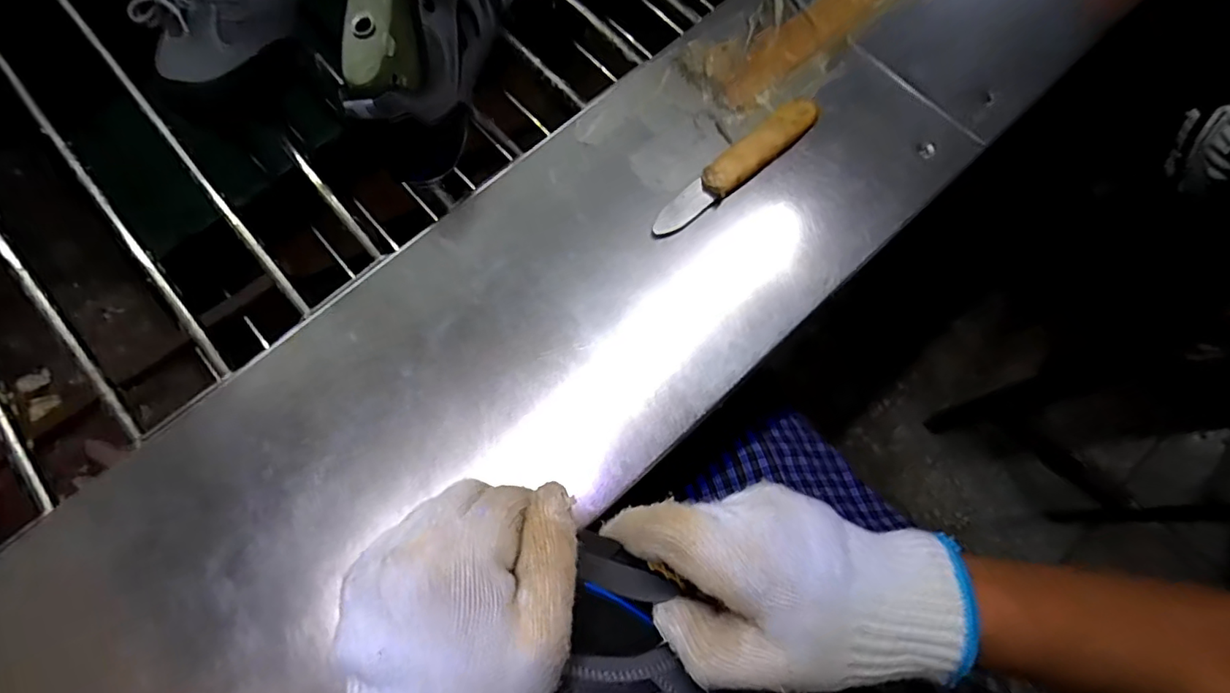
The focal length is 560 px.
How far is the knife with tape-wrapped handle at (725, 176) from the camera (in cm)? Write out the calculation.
Edges: (651, 234), (815, 102)
Real size ≈ 15.7 cm
Apparent size = √((815 - 651)² + (234 - 102)²) = 211 px
Distance = focal length · real size / apparent size = 560 · 15.7 / 211 = 41.7 cm
